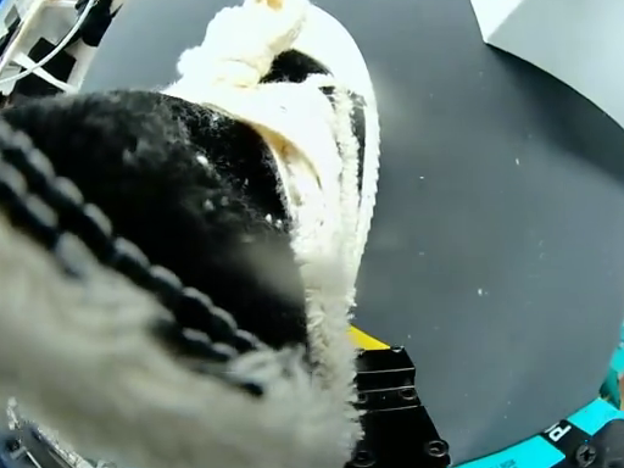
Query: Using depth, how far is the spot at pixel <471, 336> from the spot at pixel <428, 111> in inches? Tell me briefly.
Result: Looks like 5.8 inches.
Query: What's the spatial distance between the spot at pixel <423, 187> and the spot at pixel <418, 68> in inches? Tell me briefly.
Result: I'd say 3.1 inches.
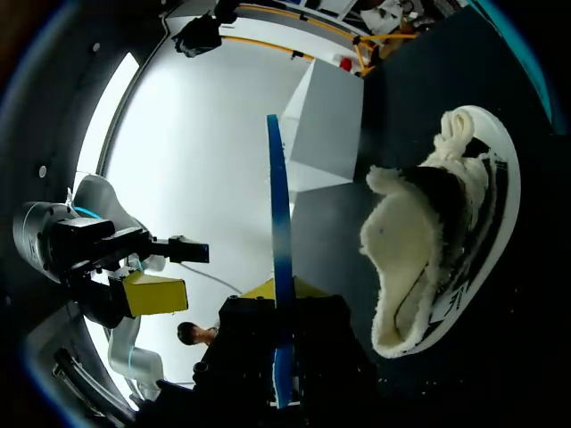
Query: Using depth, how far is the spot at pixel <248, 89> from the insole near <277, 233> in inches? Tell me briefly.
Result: Looks like 71.8 inches.
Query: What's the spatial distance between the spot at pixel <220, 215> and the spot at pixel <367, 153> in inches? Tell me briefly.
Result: I'd say 54.3 inches.
